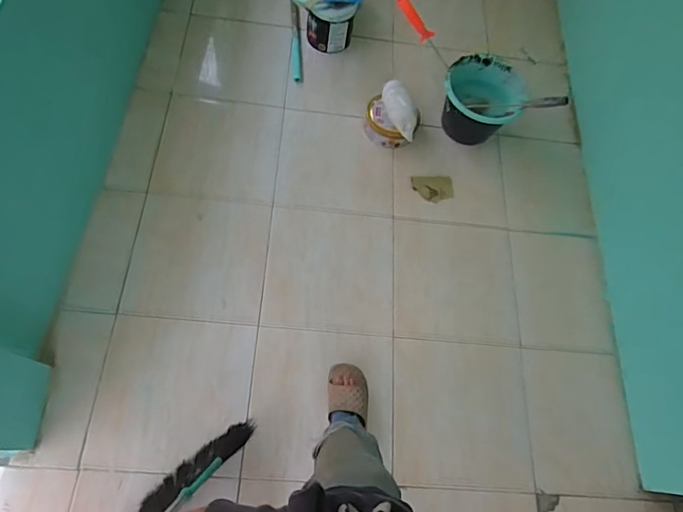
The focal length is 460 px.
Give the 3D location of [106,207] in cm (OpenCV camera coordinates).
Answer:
(-72.0, -14.8, 139.6)

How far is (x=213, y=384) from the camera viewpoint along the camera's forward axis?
1.23 meters

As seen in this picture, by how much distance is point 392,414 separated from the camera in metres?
1.27

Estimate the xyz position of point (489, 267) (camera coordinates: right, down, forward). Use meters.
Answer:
(0.474, 0.036, 1.482)

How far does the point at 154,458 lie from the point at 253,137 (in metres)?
1.06

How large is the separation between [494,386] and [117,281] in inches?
43.98

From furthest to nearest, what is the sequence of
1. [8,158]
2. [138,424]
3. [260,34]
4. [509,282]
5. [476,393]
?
[260,34], [509,282], [476,393], [138,424], [8,158]

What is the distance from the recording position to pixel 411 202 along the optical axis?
5.104 feet

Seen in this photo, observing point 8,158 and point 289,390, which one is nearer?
point 8,158

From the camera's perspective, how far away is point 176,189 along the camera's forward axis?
1458 millimetres

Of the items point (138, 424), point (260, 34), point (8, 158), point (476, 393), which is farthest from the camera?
point (260, 34)

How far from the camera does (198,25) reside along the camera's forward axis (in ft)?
6.04

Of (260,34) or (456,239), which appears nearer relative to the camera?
(456,239)

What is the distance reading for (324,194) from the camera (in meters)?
1.53

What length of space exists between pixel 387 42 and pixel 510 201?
85.9 cm

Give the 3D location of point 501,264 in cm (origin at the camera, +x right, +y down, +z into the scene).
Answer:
(51.1, 2.7, 148.8)

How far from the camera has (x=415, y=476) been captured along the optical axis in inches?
47.59

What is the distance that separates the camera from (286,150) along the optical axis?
63.35 inches

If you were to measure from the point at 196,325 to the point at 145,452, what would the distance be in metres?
0.34

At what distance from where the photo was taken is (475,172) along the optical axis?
1.64 meters

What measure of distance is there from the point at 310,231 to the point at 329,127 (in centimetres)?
43.8

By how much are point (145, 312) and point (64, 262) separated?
25.6 cm

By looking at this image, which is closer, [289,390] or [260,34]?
[289,390]
